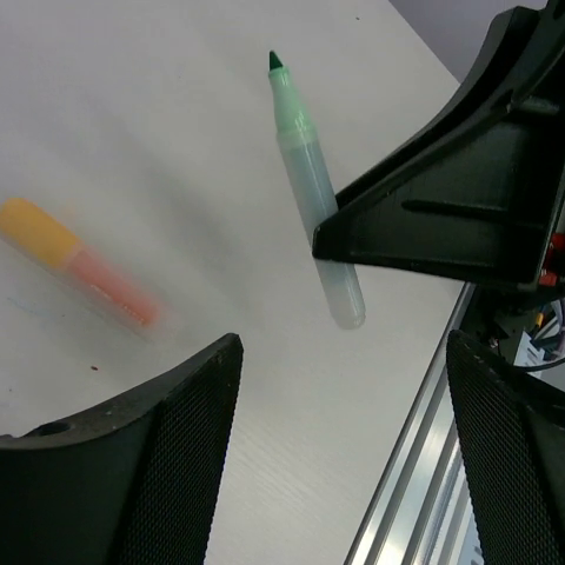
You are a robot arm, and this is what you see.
Which of the orange pen at (39, 236) or the pale mint green pen at (300, 152) would a ball rolled straight from the camera at constant speed hit first, if aimed at each in turn? the pale mint green pen
From the camera's view, which side of the pale mint green pen at (300, 152) should you push, right or left, to slide it toward the orange pen at (39, 236)? right
If the gripper always grabs whichever remaining object is closest to the camera, would it grab the orange pen at (39, 236) earlier than the pale mint green pen at (300, 152)? no
If the pale mint green pen at (300, 152) is tapped gently on its right side as the camera sees it, so it shifts a bit, are the orange pen at (39, 236) and the pale mint green pen at (300, 152) closer together or further apart afterwards? closer together
